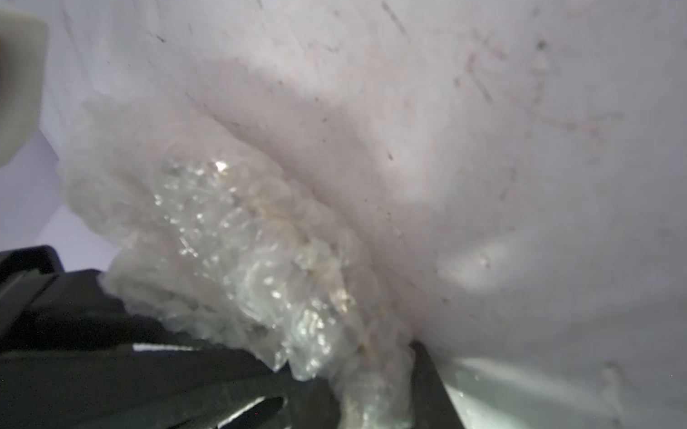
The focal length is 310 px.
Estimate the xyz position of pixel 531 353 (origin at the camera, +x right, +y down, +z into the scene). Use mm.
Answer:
(44, 30, 69)

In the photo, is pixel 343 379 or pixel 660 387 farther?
pixel 343 379

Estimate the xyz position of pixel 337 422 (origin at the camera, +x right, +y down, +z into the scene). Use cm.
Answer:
(-0.1, 4.7, 7.8)

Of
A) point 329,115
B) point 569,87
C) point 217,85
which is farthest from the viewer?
point 217,85

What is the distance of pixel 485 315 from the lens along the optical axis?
73mm

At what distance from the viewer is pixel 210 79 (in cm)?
10.4

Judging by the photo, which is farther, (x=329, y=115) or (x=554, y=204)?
(x=329, y=115)

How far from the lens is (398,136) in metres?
0.064

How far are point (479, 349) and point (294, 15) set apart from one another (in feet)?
0.293

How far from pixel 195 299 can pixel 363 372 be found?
52mm

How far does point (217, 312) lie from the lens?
9.2 cm

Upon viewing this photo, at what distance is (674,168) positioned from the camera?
0.121 feet

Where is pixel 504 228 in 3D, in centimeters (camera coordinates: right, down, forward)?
(3.2, 0.3, 5.8)

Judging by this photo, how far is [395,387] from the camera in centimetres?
7.9

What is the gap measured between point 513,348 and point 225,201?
80mm

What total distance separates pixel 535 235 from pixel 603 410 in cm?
4.1

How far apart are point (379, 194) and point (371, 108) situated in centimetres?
2.1

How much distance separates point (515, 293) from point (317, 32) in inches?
2.68

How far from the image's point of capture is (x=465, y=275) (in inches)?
2.78

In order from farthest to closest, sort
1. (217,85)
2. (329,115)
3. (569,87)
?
(217,85) → (329,115) → (569,87)

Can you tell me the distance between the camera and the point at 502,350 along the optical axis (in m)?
0.074

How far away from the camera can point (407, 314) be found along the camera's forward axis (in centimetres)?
9.3

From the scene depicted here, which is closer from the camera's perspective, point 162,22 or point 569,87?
point 569,87
